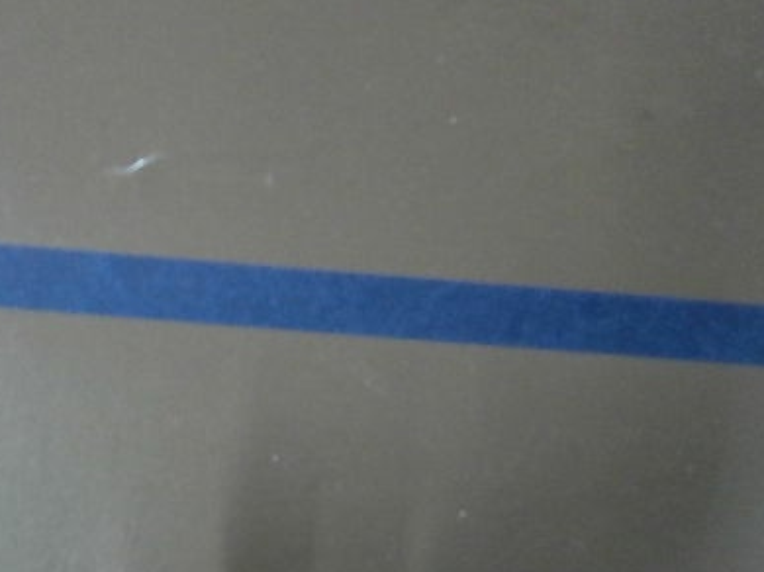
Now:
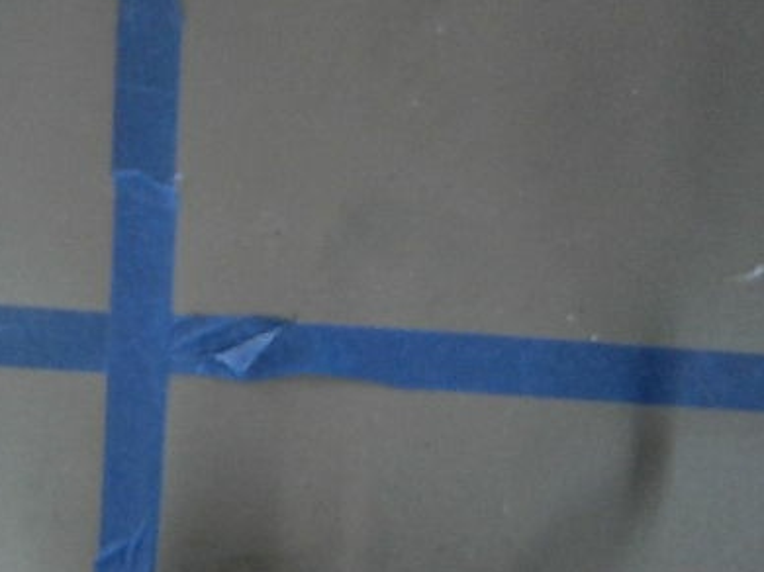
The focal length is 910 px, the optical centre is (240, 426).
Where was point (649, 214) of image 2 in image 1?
[10, 102]
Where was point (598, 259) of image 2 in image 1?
out of view
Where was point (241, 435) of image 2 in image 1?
out of view
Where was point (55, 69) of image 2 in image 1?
out of view
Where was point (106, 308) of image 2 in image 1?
out of view
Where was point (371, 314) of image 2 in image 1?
out of view
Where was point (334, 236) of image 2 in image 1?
out of view
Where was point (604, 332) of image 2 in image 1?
out of view
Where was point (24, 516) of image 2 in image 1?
out of view
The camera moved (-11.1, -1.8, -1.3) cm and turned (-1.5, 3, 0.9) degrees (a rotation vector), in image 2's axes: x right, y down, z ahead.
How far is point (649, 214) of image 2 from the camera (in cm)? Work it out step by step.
In image 1: (10, 102)
Lens distortion: small
Corrected for the turn = (10, 102) rotated by (1.5, -3, -0.9) degrees = (-49, 74)
Disparity in x = -49 - 649 = -698 px
Pixels from centre = -49 - 240 = -289 px
Depth = (focal length · move right - pixels from centre · move ahead) / disparity = (910 · (-11.1) - (-289) · (-1.3)) / (-698) = (-10101 - 375.7) / (-698) = -10476.7 / (-698) = 15.0 cm
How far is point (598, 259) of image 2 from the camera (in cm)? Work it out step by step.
In image 1: out of view, so can't triangulate
Depth ≈ 15.1 cm
